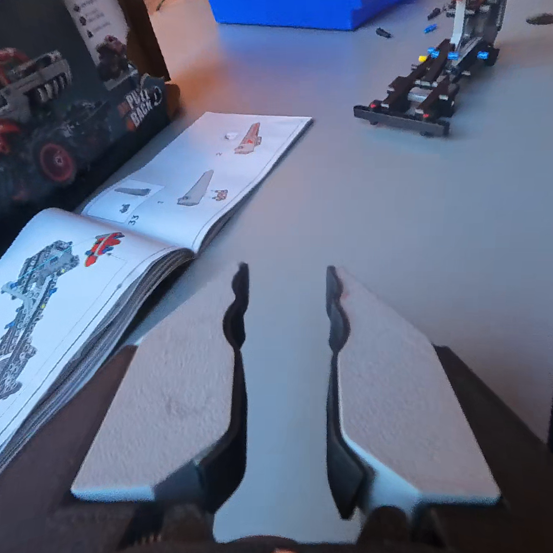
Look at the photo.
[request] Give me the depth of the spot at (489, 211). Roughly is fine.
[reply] Roughly 26 cm.
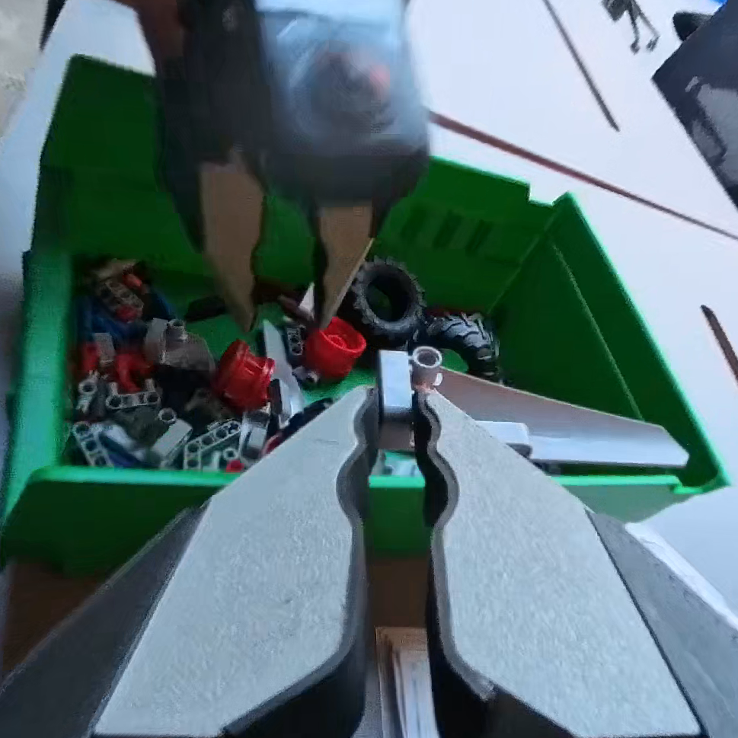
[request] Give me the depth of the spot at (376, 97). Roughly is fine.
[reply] Roughly 16 cm.
